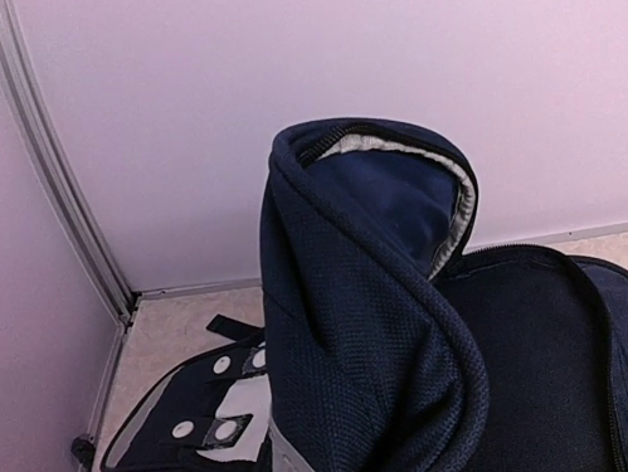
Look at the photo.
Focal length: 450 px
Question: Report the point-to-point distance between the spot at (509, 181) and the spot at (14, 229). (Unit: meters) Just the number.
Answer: 0.583

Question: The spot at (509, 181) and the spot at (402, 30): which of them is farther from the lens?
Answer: spot at (509, 181)

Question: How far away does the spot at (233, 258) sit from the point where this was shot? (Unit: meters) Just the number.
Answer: 0.575

